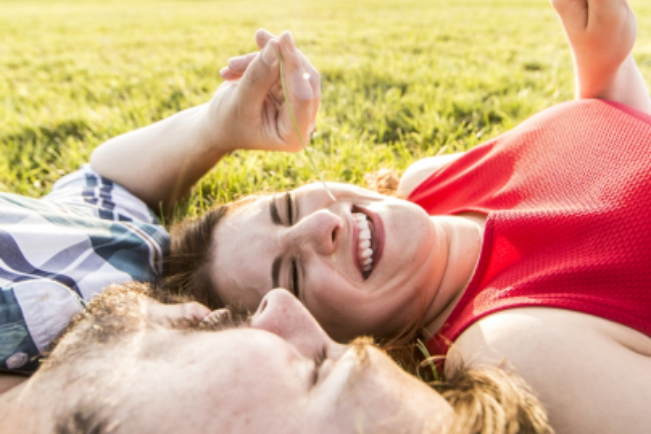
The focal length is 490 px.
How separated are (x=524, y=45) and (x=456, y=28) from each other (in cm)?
266

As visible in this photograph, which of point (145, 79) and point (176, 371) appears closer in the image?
point (176, 371)

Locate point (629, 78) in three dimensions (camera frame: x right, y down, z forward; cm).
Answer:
(132, -60, 211)

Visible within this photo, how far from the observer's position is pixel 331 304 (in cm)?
168

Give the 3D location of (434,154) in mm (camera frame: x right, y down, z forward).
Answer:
(649, -378, 2905)

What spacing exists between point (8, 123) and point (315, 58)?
10.0ft

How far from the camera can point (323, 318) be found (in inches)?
67.4

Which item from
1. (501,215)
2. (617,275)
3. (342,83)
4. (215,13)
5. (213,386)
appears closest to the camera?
(213,386)

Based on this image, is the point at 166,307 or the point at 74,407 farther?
the point at 166,307

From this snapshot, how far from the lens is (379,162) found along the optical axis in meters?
2.76

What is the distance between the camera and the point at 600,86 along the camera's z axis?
2.06 metres

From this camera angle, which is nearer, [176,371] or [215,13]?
[176,371]

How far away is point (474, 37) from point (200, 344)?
25.0 ft

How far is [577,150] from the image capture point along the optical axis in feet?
5.31

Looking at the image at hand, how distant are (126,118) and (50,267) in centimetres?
222

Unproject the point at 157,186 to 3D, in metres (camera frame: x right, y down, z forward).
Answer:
(-0.82, -0.15, 2.38)

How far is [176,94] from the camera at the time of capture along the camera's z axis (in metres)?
4.21

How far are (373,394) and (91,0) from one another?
32587 millimetres

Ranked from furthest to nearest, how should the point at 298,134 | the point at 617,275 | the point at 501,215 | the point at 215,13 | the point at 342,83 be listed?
1. the point at 215,13
2. the point at 342,83
3. the point at 298,134
4. the point at 501,215
5. the point at 617,275

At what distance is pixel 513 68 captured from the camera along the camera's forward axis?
4820 millimetres

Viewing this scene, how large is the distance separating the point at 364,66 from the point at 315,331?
404 centimetres

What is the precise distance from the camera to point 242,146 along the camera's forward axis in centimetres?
233

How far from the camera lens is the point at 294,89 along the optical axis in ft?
6.69
